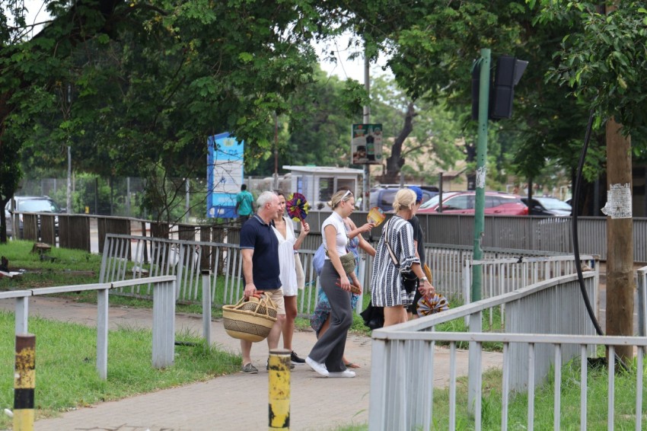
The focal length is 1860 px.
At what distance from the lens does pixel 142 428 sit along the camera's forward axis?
13.0m

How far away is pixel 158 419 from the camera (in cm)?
1358

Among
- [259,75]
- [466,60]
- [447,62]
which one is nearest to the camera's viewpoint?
[259,75]

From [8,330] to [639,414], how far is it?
1185 centimetres

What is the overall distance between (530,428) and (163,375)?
294 inches

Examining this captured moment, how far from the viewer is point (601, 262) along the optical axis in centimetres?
4312

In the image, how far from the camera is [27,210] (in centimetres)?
7350

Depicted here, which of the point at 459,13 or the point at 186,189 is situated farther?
the point at 186,189

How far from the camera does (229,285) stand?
27562 mm

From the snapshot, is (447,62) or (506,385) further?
(447,62)

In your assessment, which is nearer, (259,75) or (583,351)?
(583,351)

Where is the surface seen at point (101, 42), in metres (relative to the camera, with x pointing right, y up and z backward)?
(-3.66, 2.86, -30.72)

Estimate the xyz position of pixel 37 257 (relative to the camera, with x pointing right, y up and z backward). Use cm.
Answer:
(-711, -105, -4631)

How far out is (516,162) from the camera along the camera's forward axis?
4778 centimetres

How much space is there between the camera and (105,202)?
73.6 m

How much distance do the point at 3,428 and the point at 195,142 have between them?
22551 mm

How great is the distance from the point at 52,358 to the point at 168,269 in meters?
11.4

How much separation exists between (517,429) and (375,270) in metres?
5.70

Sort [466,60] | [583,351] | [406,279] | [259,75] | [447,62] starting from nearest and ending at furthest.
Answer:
[583,351]
[406,279]
[259,75]
[466,60]
[447,62]

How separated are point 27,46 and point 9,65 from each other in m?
0.43

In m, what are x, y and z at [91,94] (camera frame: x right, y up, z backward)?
(-3.71, 1.93, -29.77)

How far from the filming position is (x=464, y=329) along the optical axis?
2073 cm

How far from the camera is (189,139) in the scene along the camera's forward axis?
3128cm
